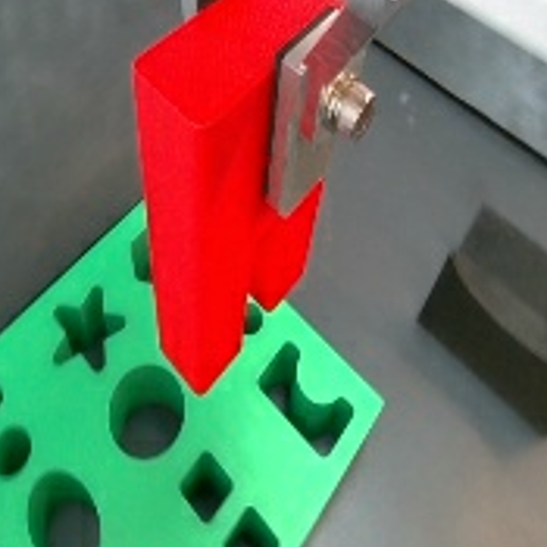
<question>Give me the direct distance from the spot at column 139, row 389 to the spot at column 542, row 507. Give it in centimetres. Answer in JSON.</question>
<answer>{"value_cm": 31}</answer>
<question>Under 70 cm from the camera, the spot at column 164, row 482? Answer in JSON.</question>
<answer>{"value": true}</answer>
<question>Has the spot at column 292, row 42 got more than 27 cm of space between it and the camera? Answer in JSON.</question>
<answer>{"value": false}</answer>
<question>Which is at a greater distance from the camera, the spot at column 139, row 389 or the spot at column 164, row 7? Answer in JSON.</question>
<answer>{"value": "spot at column 164, row 7"}</answer>
<question>Of the spot at column 482, row 160 and the spot at column 542, row 507, which lies nearer to the camera? Answer in JSON.</question>
<answer>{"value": "spot at column 542, row 507"}</answer>
<question>Along the viewing direction, how far away is the spot at column 348, row 51, in centimetres? Answer in JSON.</question>
<answer>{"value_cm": 12}</answer>
